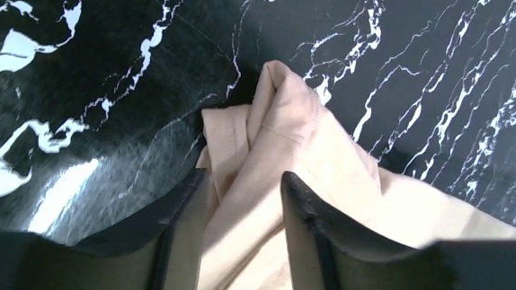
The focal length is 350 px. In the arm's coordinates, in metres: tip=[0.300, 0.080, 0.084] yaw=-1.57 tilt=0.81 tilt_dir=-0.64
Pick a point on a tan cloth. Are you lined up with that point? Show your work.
Tan cloth: at (268, 137)
Spot straight below the gripper: (179, 140)
Error right in the picture ~ 0.037 m
Error up in the picture ~ 0.006 m
Picture right, in the arm's axes = (cos(yaw), sin(yaw)) = (cos(-1.57), sin(-1.57)) = (0.001, -1.000)
Picture up, in the arm's axes = (-sin(yaw), cos(yaw)) = (1.000, 0.001)
Move = error right * picture right + error up * picture up = 0.037 * (0.001, -1.000) + 0.006 * (1.000, 0.001) = (0.006, -0.037) m
Goal = tip + move = (0.300, 0.080) + (0.006, -0.037) = (0.306, 0.043) m
Length of the move = sqrt(0.006**2 + (-0.037)**2) = 0.037 m
Lined up (within 0.02 m)? 0.037 >= 0.02, so no
